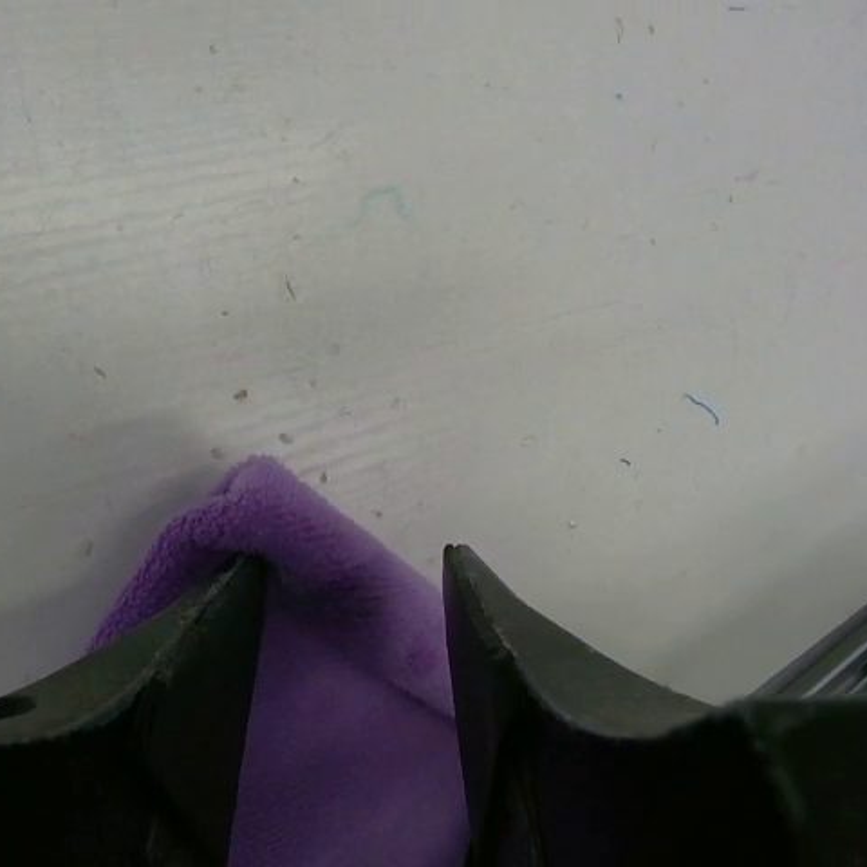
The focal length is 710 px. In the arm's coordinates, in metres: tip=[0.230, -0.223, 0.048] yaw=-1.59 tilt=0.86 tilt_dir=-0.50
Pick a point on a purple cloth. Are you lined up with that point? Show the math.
Purple cloth: pixel (353, 784)
Where the gripper would land if it went straight down: (320, 536)
Error right in the image ~ 0.016 m
Error up in the image ~ -0.076 m
Image right, in the arm's axes = (cos(yaw), sin(yaw)) = (cos(-1.59), sin(-1.59)) = (-0.019, -1.000)
Image up, in the arm's axes = (-sin(yaw), cos(yaw)) = (1.000, -0.019)
Move = error right * image right + error up * image up = 0.016 * (-0.019, -1.000) + (-0.076) * (1.000, -0.019) = (-0.076, -0.015) m
Target = tip + move = (0.230, -0.223) + (-0.076, -0.015) = (0.154, -0.238) m
Distance to move = sqrt((-0.076)**2 + (-0.015)**2) = 0.077 m
Lined up (within 0.02 m)? 0.077 >= 0.02, so no
